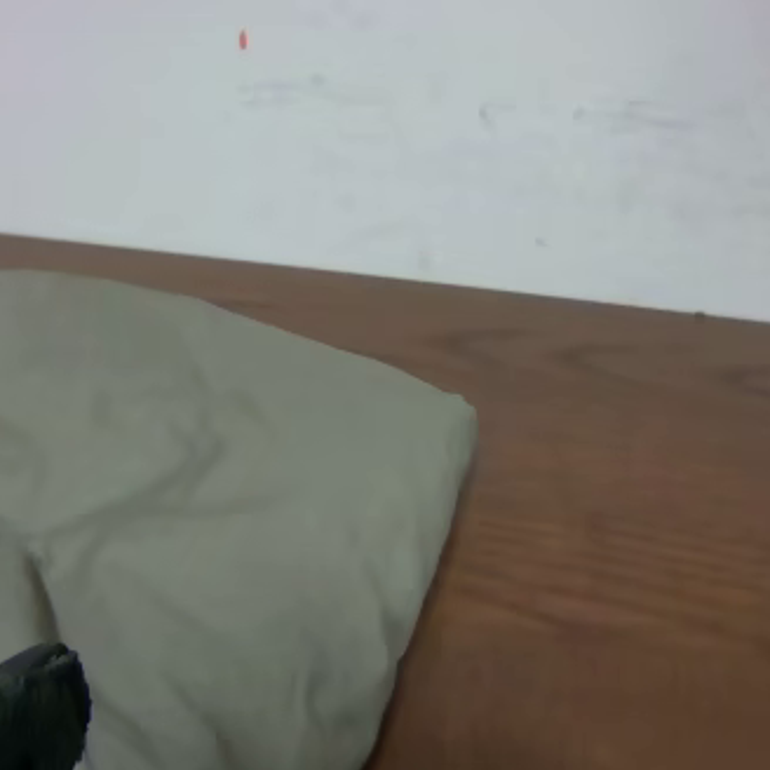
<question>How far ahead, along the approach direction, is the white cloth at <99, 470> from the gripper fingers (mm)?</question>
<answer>183 millimeters</answer>
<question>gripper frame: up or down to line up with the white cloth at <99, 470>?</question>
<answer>down</answer>
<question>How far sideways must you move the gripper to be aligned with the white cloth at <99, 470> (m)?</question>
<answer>left: 0.134 meters</answer>
